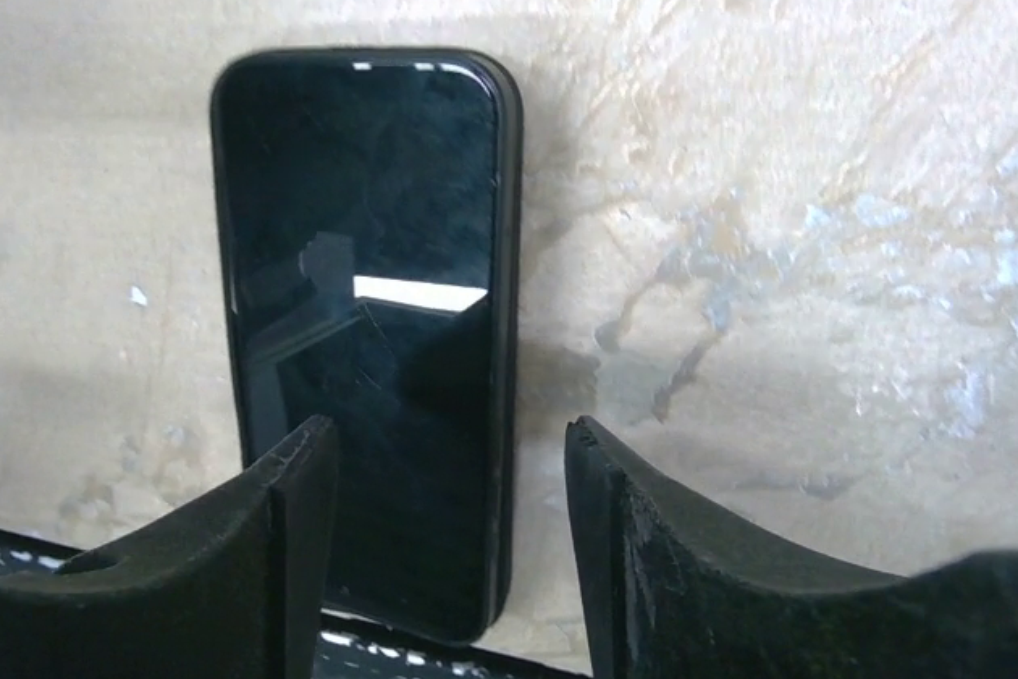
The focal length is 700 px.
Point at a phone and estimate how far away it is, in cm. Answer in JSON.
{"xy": [367, 138], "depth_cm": 15.1}
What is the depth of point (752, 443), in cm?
16.6
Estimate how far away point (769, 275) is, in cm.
15.3
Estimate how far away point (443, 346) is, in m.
0.160
